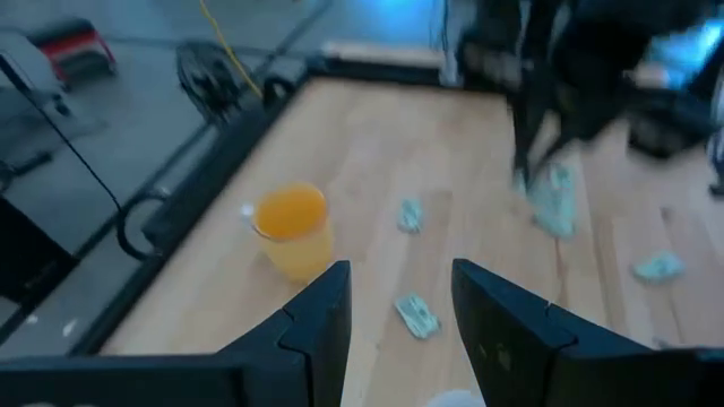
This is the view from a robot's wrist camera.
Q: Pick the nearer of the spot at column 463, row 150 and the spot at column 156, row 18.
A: the spot at column 463, row 150
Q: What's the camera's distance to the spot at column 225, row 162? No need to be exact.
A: 23 inches
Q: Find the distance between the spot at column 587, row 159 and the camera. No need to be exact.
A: 23 inches
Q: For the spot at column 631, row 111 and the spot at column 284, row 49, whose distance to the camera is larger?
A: the spot at column 284, row 49
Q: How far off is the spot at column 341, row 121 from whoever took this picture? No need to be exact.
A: 27 inches
